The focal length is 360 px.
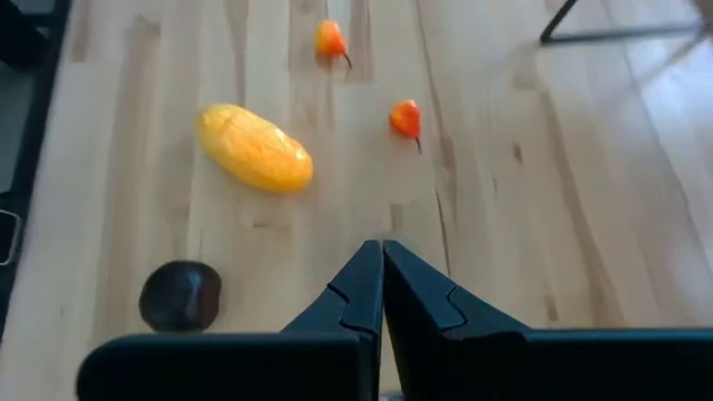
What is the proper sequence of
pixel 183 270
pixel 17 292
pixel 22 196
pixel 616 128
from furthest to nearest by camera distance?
pixel 616 128
pixel 22 196
pixel 17 292
pixel 183 270

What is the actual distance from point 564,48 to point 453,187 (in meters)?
0.206

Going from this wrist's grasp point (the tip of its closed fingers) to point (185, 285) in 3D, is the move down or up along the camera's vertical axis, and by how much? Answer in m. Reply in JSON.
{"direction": "down", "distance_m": 0.043}

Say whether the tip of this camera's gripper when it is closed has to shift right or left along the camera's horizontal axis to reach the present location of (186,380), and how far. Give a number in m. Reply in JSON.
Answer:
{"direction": "left", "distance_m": 0.027}

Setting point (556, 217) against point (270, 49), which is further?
point (270, 49)

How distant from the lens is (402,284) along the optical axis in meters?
0.079

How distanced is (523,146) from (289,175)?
224 millimetres

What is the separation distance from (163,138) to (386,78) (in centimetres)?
22.3

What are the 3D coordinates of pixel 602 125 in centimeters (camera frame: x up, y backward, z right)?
(7.2, -35.6, 24.5)

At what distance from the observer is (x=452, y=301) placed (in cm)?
6.8

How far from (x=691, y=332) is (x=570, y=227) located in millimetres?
329

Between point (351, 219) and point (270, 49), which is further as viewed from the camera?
point (270, 49)

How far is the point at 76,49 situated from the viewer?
0.369 metres

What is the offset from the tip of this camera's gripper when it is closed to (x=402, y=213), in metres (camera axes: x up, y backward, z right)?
(0.006, -0.215, 0.033)

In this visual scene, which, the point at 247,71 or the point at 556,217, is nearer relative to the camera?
the point at 556,217

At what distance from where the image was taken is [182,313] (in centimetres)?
24.9

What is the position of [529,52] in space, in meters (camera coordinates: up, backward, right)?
(0.153, -0.380, 0.185)

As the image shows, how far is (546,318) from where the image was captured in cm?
29.9

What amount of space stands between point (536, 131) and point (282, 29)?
0.279 m

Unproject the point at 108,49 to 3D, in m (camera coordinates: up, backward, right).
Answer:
(0.153, -0.370, -0.252)

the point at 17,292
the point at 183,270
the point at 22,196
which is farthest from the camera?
the point at 22,196

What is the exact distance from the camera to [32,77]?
0.356 m

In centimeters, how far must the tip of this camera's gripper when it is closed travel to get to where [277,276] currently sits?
21.4

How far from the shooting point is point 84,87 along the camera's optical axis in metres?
0.355

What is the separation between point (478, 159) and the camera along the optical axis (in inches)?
13.45

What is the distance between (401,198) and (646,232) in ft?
0.728

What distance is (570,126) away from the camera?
35.4 cm
